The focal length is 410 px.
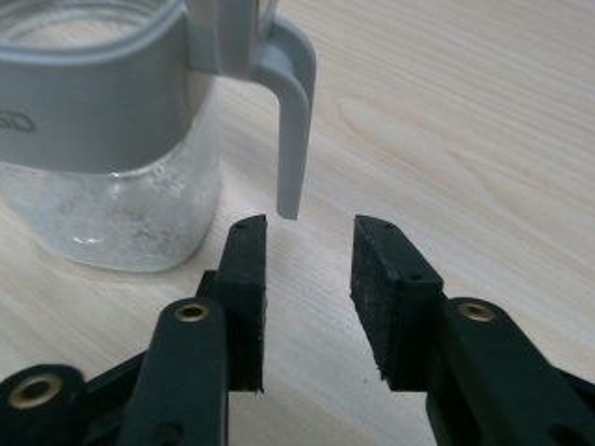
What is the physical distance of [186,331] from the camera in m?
0.063

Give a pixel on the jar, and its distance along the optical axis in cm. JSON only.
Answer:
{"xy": [97, 140], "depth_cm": 9.3}

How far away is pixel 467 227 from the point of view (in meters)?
0.200

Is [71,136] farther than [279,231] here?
No

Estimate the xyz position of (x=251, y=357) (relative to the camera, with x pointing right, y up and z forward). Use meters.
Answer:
(-0.009, -0.025, 0.075)

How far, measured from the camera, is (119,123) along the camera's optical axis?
92mm

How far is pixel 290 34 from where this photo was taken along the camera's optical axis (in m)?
0.107

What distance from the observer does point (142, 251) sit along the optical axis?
0.154 meters

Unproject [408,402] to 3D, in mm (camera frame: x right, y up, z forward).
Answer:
(41, -67, 152)

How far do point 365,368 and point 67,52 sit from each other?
0.139m

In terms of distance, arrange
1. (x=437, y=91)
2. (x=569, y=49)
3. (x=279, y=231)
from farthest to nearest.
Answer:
(x=569, y=49) → (x=437, y=91) → (x=279, y=231)

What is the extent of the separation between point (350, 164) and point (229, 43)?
0.423 ft

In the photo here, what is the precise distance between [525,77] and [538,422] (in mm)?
281

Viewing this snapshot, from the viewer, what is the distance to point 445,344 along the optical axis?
6.9 cm

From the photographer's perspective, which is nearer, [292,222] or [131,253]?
[131,253]

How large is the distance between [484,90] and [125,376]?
0.874ft

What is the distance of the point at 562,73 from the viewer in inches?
11.01

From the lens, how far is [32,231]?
6.29 inches
